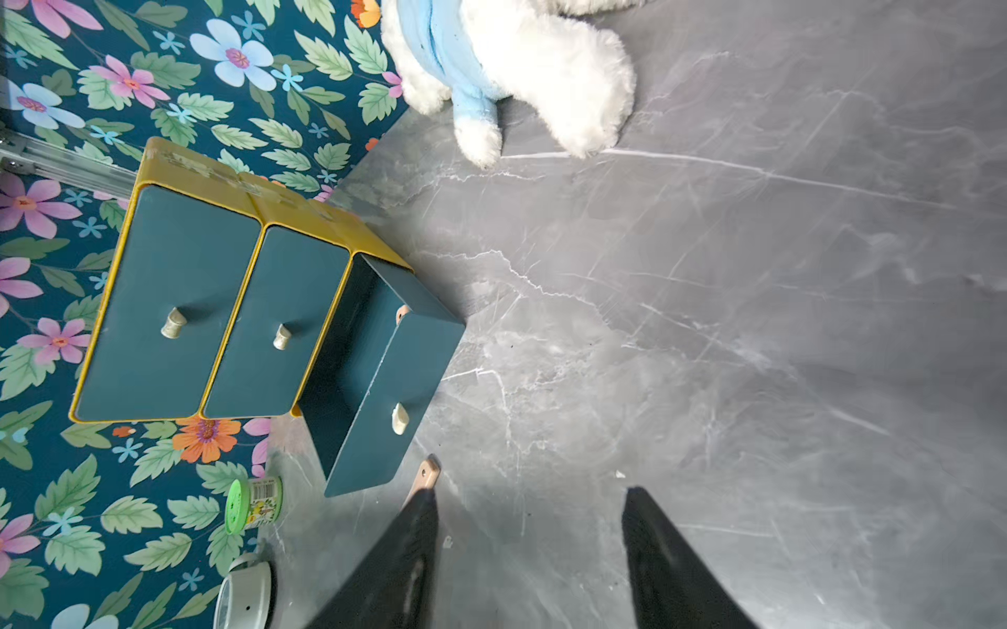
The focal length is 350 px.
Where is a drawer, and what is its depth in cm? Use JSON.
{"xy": [302, 265], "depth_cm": 32.7}
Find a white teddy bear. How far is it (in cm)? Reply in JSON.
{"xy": [473, 51], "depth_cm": 28.2}
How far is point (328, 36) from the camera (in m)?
0.438
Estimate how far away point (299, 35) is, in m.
0.435
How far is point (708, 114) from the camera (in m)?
0.234
